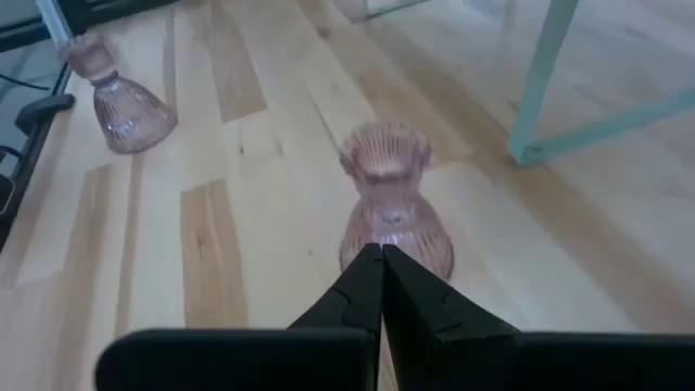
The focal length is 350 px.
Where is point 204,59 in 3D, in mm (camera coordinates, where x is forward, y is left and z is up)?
(429, 177, 170)

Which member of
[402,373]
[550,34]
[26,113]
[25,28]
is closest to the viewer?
[402,373]

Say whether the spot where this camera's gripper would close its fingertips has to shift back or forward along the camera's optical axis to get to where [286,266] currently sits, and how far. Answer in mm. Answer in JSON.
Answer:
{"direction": "forward", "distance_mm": 112}

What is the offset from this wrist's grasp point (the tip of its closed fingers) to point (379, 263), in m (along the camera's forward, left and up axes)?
(-0.020, 0.003, 0.002)

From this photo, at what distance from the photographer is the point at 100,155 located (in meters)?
0.33

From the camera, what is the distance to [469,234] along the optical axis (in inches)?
8.52

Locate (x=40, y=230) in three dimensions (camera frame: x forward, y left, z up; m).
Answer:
(0.277, 0.245, -0.026)

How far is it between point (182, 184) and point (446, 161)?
0.688 ft

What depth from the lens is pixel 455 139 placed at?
271 mm

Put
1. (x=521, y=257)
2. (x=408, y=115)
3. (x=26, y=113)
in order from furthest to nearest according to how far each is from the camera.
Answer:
(x=26, y=113), (x=408, y=115), (x=521, y=257)

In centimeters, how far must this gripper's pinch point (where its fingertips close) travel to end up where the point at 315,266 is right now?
11.6

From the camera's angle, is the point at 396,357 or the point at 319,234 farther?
the point at 319,234

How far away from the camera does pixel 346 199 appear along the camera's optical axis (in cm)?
24.9

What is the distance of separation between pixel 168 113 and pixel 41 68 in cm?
31.2

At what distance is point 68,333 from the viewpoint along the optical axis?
8.43 inches

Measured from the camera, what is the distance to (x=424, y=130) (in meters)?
0.28

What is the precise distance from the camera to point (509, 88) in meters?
0.30

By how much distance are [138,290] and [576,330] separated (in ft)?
0.84

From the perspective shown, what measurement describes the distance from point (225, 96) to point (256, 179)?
0.14 m

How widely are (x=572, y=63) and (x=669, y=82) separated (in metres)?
0.07

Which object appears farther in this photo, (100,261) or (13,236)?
(13,236)

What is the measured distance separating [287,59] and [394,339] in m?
0.37

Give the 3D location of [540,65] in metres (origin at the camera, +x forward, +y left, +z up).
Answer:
(0.190, -0.103, 0.072)

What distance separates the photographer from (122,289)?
0.23 meters

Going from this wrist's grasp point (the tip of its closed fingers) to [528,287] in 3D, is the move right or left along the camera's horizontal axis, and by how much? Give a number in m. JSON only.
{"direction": "right", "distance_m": 0.086}

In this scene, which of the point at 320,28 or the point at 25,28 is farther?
the point at 25,28

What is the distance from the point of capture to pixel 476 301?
0.621 ft
